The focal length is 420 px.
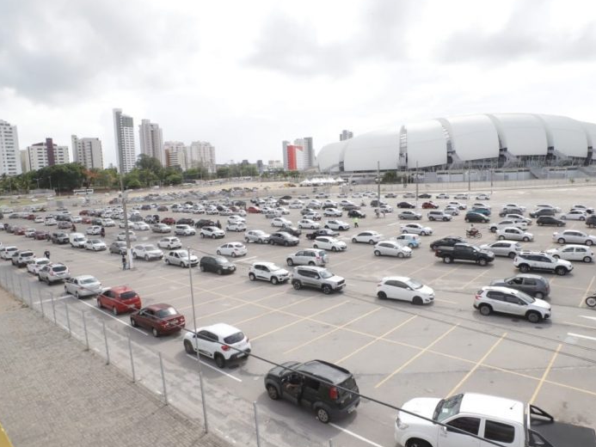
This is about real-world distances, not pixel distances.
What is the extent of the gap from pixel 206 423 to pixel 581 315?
59.5ft

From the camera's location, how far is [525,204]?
240 ft

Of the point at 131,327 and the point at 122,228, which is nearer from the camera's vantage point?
the point at 131,327

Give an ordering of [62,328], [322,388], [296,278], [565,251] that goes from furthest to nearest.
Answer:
[565,251]
[296,278]
[62,328]
[322,388]

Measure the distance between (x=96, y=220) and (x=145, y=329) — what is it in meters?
60.5

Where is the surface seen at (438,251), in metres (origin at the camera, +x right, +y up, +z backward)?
(10.93, -2.19, -32.92)

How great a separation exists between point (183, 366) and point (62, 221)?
210 ft

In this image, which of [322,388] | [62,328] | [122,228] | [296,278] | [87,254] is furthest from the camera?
[122,228]

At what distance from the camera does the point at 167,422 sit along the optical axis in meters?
11.6

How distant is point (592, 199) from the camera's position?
76302mm

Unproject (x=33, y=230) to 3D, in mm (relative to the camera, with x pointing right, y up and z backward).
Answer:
(-38801, -1090, -61238)

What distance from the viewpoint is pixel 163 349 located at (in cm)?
1744

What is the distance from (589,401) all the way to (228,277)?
23.1m

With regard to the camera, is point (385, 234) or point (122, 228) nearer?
point (385, 234)

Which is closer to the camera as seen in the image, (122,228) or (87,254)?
(87,254)

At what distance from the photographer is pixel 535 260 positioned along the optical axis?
93.1ft

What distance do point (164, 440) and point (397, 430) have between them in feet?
19.3

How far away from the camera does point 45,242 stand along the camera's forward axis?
5650cm

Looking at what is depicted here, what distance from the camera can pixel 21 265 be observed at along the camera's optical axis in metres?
40.2

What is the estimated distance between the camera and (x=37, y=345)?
1781cm

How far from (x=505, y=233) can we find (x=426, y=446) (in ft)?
117

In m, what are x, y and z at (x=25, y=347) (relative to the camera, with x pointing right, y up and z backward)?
(-11.55, -5.27, -17.72)

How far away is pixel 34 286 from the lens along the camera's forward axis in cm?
3052
